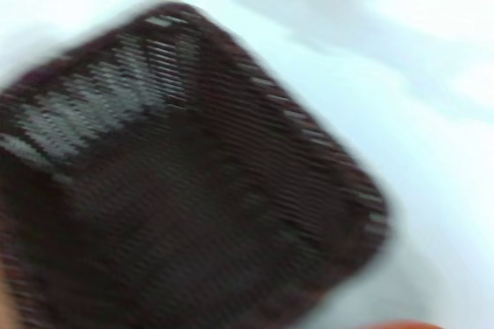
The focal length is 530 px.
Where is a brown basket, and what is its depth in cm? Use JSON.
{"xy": [170, 210], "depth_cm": 41.8}
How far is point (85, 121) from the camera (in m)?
0.45
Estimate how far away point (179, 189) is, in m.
0.43
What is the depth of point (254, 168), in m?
0.41
